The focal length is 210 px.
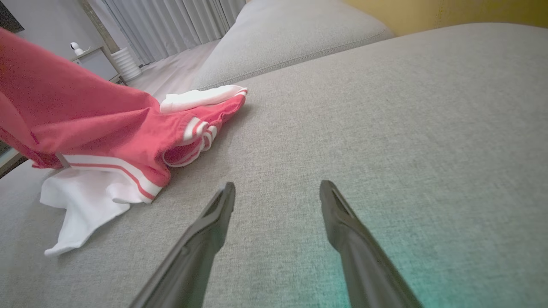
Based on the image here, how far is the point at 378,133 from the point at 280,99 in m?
0.12

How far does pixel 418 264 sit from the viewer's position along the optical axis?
0.10 m

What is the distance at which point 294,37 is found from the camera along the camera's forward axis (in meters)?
0.54

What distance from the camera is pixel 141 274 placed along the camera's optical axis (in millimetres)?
138

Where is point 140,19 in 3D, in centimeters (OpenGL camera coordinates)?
(-199.4, 226.4, -303.4)

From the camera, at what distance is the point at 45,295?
14.9 centimetres

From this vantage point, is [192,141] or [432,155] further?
[192,141]

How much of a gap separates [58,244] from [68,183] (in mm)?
55

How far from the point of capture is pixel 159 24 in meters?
3.08

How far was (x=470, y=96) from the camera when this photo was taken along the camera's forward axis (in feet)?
0.55

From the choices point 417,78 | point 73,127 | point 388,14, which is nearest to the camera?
point 73,127

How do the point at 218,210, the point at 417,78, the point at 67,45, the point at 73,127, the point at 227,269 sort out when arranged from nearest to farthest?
the point at 218,210
the point at 227,269
the point at 73,127
the point at 417,78
the point at 67,45

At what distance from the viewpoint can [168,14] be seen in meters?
3.00

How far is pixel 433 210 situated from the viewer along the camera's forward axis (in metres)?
0.12

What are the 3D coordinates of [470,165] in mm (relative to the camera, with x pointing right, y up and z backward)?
(121, 4, -127)

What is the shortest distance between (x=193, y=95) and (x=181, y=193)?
136mm

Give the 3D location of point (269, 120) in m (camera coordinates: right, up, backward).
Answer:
(-0.005, 0.052, -0.216)

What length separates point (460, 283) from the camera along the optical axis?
92 mm

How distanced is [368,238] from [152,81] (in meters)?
2.91

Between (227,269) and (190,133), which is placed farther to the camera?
(190,133)

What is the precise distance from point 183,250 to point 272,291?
6.3 cm

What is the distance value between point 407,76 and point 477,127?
0.10 m

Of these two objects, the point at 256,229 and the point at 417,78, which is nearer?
the point at 256,229
